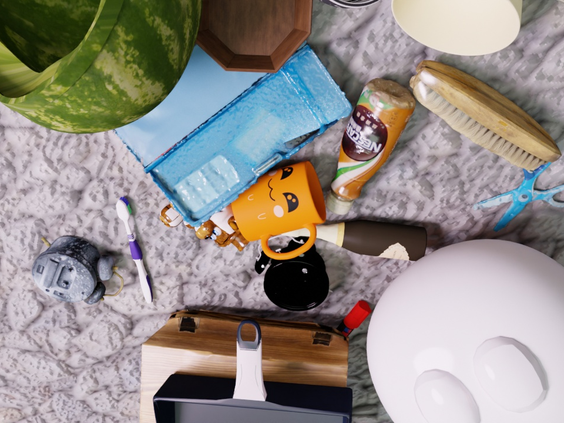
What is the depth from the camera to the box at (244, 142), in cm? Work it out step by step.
Edge pixels: (147, 173), (312, 50)
Physical size parallel to the image plane ≈ 22.7 cm
Apparent size = √((312 - 147)² + (173 - 50)²) = 206 px
Focal length ≈ 540 px
Distance = focal length · physical size / apparent size = 540 · 22.7 / 206 = 59.5 cm
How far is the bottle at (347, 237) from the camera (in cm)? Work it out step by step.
Edge pixels: (285, 233), (425, 251)
Physical size parallel to the image plane ≈ 18.2 cm
Apparent size = √((425 - 285)² + (251 - 233)²) = 141 px
Distance = focal length · physical size / apparent size = 540 · 18.2 / 141 = 69.7 cm
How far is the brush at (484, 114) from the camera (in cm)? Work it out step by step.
Edge pixels: (416, 68), (557, 159)
Physical size parallel to the image plane ≈ 18.3 cm
Apparent size = √((557 - 416)² + (159 - 68)²) = 168 px
Distance = focal length · physical size / apparent size = 540 · 18.3 / 168 = 58.8 cm
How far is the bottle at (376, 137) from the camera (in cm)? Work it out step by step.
Edge pixels: (396, 82), (332, 212)
Physical size parallel to the image plane ≈ 16.7 cm
Apparent size = √((396 - 332)² + (212 - 82)²) = 145 px
Distance = focal length · physical size / apparent size = 540 · 16.7 / 145 = 62.2 cm
